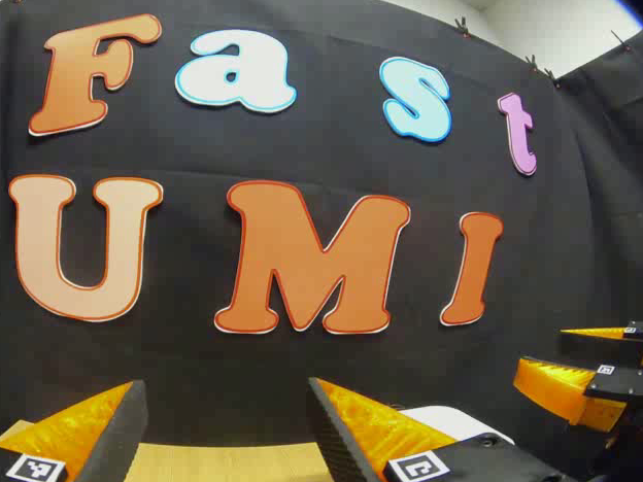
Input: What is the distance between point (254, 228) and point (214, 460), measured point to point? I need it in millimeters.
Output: My estimate is 516 millimeters.
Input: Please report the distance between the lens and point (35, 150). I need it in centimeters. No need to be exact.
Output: Looks like 40 centimeters.
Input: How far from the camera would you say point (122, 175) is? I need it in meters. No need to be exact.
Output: Maybe 0.45 meters.
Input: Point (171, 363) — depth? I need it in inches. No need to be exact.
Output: 19 inches or so.
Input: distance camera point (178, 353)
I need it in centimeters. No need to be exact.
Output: 48 centimeters from the camera.
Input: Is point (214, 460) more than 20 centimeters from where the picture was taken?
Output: Yes.
